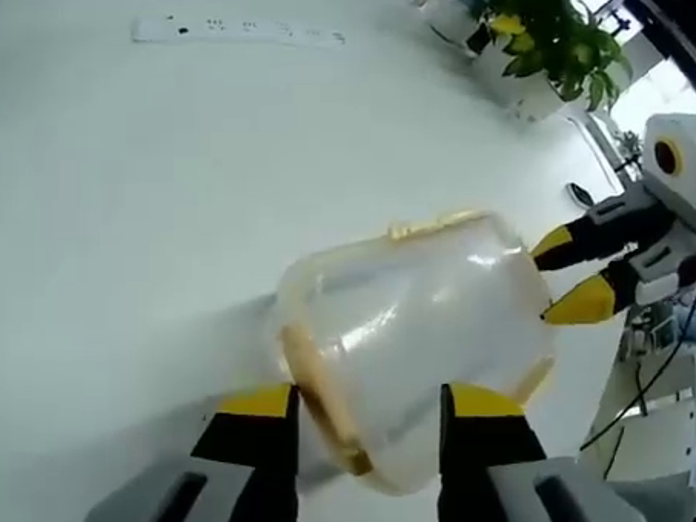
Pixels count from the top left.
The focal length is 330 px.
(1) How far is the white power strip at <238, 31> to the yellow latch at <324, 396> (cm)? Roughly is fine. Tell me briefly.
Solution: Just about 35 cm.
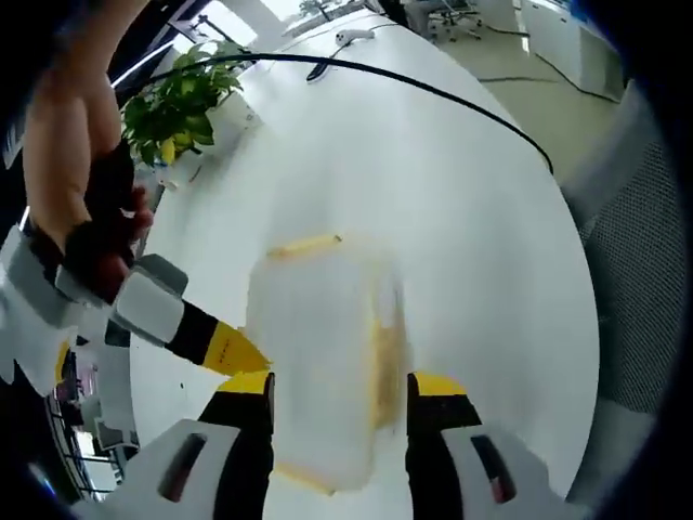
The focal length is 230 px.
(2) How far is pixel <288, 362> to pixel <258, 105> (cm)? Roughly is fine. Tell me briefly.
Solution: Just about 69 cm.
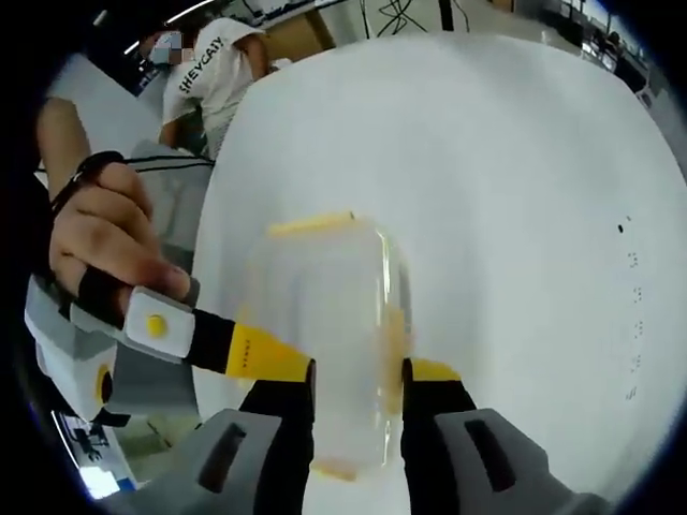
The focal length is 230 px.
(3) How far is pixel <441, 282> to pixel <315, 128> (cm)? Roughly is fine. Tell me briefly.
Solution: Just about 26 cm.
